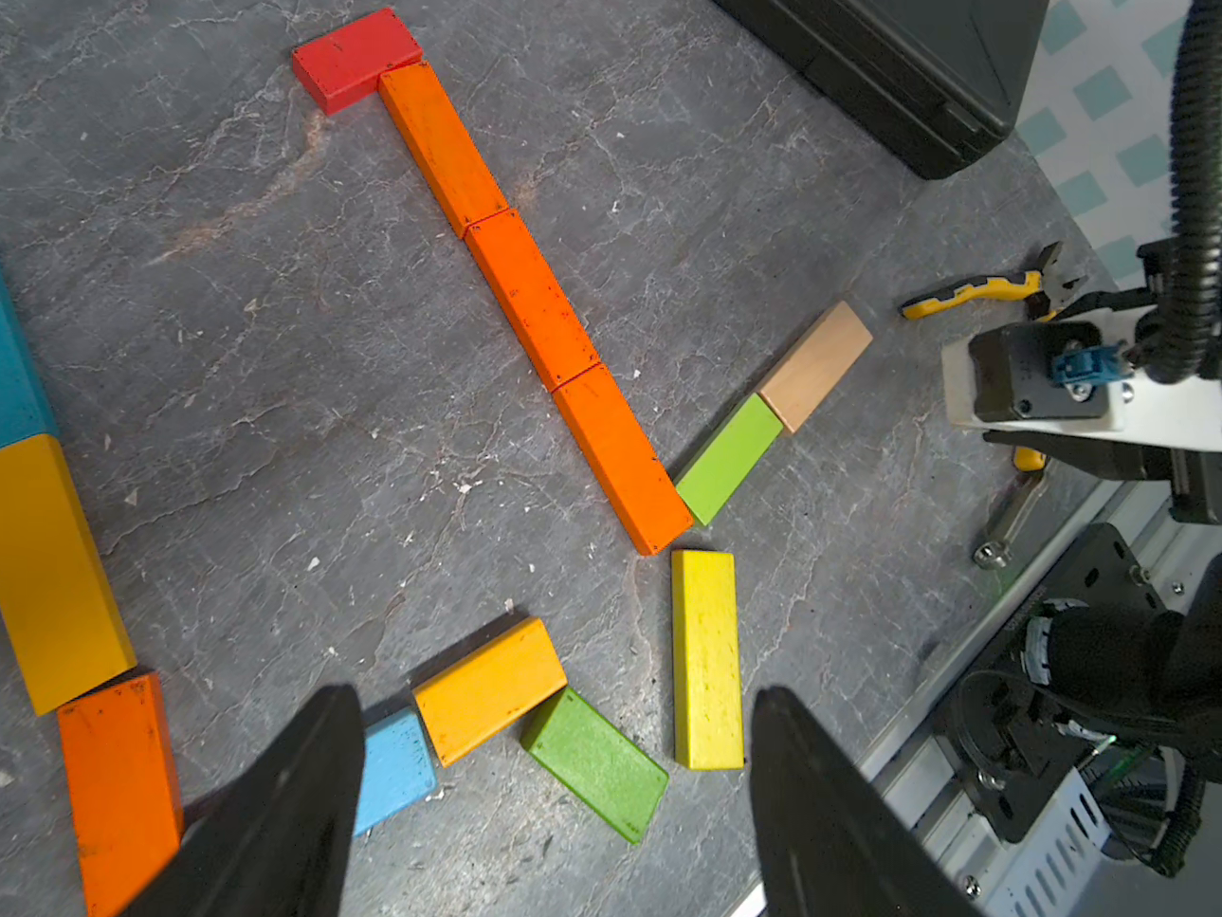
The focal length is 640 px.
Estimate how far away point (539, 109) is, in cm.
37.3
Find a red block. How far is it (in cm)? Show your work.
Location: (337, 66)
Edges: (304, 87), (409, 31)
Apparent size = √((409 − 304)² + (87 − 31)²) = 119 px
Actual size ≈ 6.3 cm
Distance = focal length × actual size ÷ apparent size = 640 × 6.3 ÷ 119 = 33.9 cm
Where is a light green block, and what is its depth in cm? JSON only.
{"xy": [748, 434], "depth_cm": 34.2}
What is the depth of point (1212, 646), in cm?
28.3
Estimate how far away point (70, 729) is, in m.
0.221
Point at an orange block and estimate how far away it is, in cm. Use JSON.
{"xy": [610, 434], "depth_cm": 31.4}
